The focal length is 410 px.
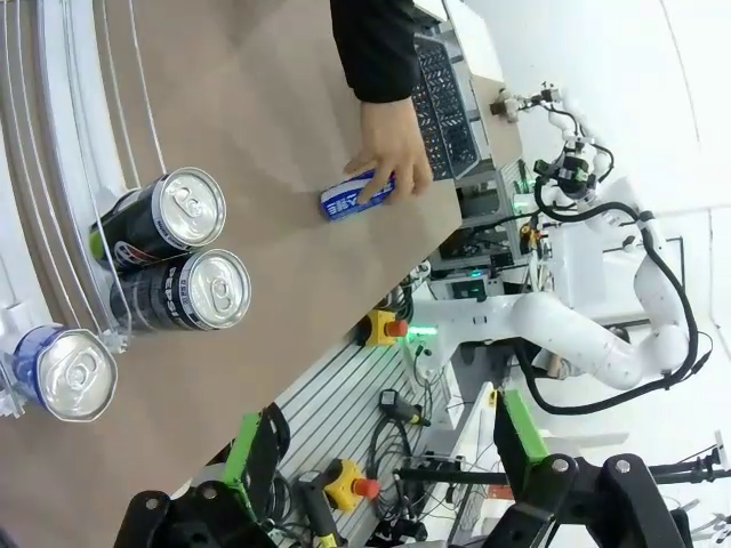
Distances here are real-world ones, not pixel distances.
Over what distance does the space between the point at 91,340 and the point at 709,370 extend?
4342 millimetres

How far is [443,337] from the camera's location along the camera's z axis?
3.381ft

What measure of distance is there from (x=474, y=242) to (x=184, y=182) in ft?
8.806

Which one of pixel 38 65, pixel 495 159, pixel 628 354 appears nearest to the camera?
pixel 38 65

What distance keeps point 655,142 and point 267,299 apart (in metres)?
3.949

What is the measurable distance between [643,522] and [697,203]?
4254 mm

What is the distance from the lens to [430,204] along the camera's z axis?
0.967m

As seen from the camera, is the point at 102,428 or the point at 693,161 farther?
the point at 693,161

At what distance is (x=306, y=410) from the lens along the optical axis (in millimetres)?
746

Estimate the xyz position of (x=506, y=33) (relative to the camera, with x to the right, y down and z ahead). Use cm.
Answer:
(135.1, -237.8, 334.4)

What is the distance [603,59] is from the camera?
2.989 metres

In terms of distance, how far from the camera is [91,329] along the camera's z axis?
0.310 metres

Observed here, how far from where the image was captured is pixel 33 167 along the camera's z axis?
0.264 meters

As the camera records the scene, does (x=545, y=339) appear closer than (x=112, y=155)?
No

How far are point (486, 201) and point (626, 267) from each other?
195.7 centimetres

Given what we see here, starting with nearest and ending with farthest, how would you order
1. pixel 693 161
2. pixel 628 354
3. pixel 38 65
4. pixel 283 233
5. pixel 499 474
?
pixel 38 65 → pixel 283 233 → pixel 499 474 → pixel 628 354 → pixel 693 161

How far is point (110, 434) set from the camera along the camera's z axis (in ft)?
1.024

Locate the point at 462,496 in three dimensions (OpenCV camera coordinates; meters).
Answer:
(0.263, 0.590, 1.014)

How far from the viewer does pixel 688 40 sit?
247.5cm

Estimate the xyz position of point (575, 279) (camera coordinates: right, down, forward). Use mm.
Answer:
(1449, -13, 2633)

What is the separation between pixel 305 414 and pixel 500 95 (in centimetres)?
255.8

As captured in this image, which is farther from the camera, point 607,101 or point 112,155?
point 607,101

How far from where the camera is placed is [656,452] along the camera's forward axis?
8.037 feet
